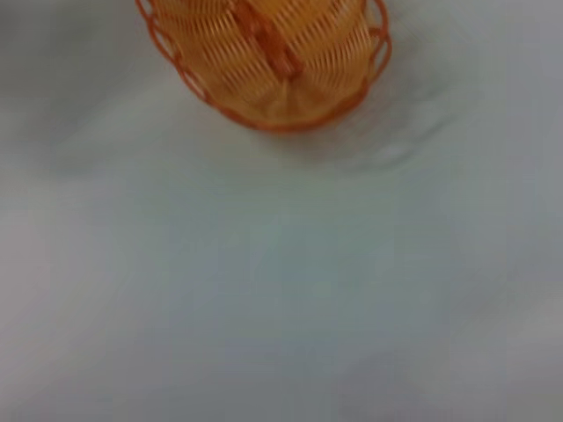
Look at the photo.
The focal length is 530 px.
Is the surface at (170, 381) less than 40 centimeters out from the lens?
Yes
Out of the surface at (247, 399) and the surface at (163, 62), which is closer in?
The surface at (247, 399), it seems.
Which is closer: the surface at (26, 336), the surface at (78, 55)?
I'd say the surface at (26, 336).
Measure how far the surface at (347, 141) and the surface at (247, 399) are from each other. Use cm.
My estimate is 15.4 centimeters.
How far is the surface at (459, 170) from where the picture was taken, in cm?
30.0 centimeters, roughly.
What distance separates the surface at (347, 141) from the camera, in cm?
It's about 31.5 centimeters away.
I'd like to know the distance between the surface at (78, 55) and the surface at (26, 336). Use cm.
Roughly 18.5 centimeters.
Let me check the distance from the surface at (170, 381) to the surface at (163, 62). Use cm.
Around 20.1 centimeters, point to point.
